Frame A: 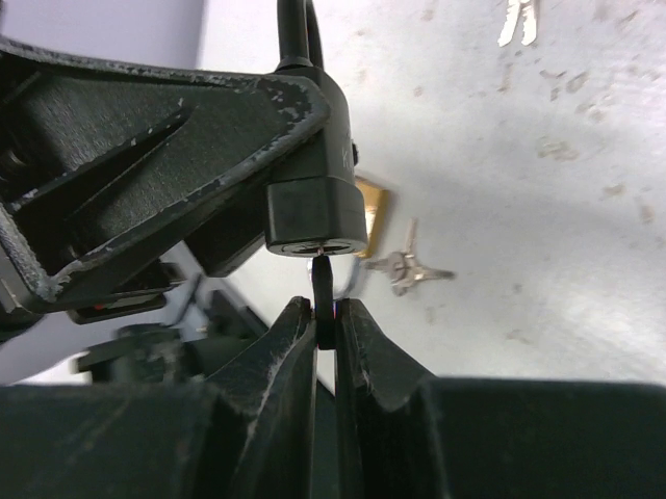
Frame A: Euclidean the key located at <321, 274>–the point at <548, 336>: 15.0cm
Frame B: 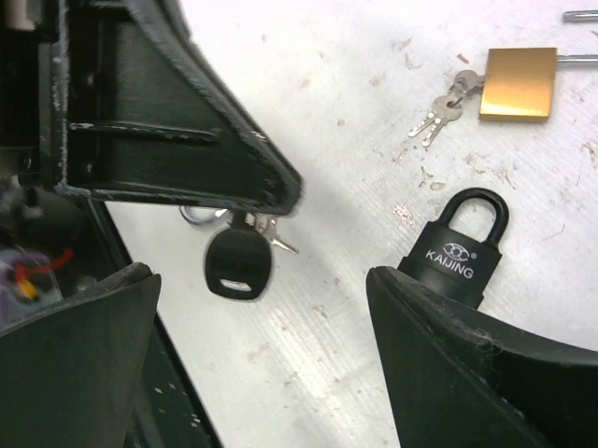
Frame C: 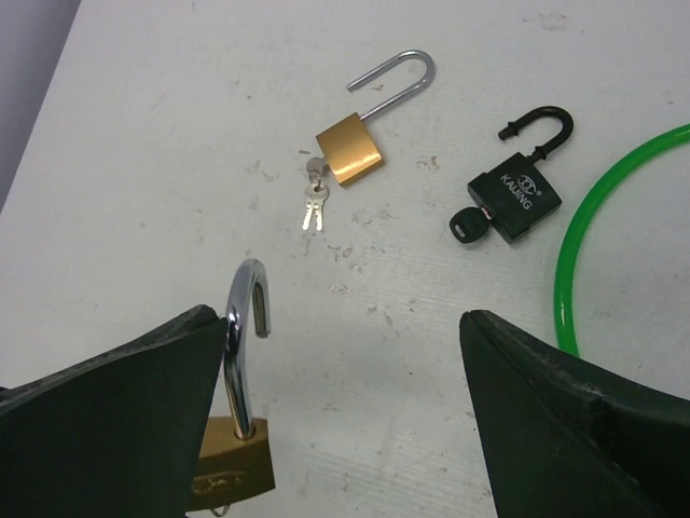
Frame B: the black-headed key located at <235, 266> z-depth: 15.3cm
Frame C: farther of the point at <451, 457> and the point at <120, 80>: The point at <120, 80>
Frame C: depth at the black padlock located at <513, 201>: 34.9cm
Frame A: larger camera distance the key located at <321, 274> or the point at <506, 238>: The point at <506, 238>
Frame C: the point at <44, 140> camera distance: 58.4cm
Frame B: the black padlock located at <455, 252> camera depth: 27.9cm
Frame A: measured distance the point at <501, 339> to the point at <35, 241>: 22.5cm
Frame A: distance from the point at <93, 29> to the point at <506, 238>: 51.6cm
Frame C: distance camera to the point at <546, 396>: 8.6cm
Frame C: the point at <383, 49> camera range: 44.9cm
